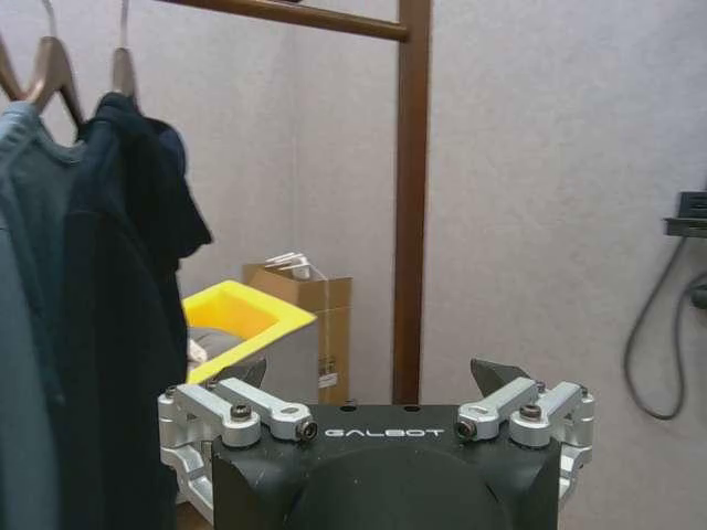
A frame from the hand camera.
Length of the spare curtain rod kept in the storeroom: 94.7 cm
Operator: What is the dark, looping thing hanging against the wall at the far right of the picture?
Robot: Cable
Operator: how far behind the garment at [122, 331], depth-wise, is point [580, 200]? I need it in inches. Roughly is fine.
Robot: 32 inches
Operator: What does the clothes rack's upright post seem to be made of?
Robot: Brown wood
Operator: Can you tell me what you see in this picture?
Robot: Dark clothes hang from a rack on the left, with a yellow-rimmed bin and a cardboard box behind them, a cable against the pale wall on the right, and a black and silver gripper at the bottom.
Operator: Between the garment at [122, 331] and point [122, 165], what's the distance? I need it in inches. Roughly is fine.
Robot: 6 inches
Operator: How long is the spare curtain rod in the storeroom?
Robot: The spare curtain rod is 94.7 cm long.
